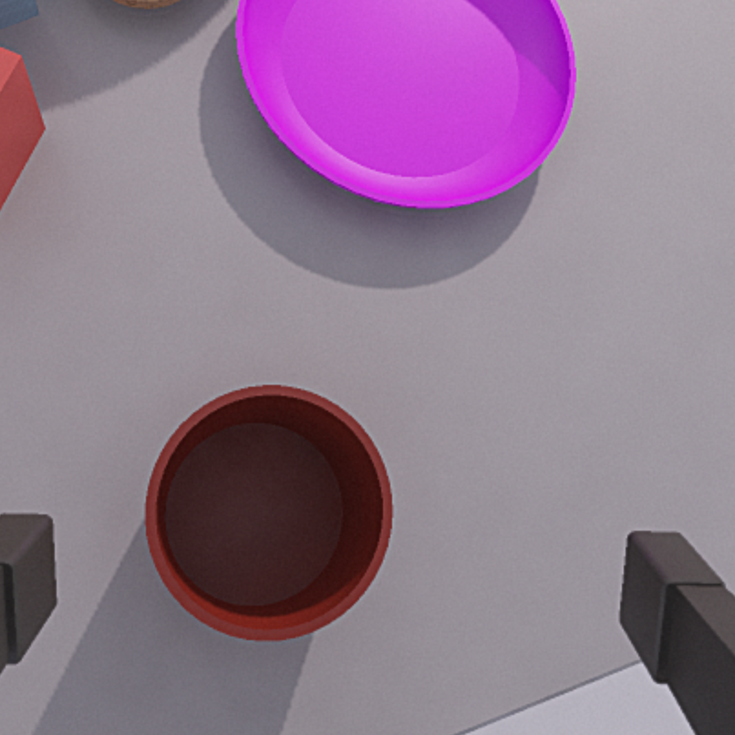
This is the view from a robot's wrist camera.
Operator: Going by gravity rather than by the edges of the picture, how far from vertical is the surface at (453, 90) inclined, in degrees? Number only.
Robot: 90
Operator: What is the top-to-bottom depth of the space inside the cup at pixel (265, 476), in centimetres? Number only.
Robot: 5.0
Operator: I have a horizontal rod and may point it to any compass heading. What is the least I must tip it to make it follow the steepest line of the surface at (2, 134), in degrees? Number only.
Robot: 90
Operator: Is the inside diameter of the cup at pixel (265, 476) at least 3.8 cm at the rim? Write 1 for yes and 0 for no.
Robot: 1
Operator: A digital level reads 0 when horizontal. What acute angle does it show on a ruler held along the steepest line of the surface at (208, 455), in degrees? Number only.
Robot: 1
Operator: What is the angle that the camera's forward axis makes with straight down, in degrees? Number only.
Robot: 17
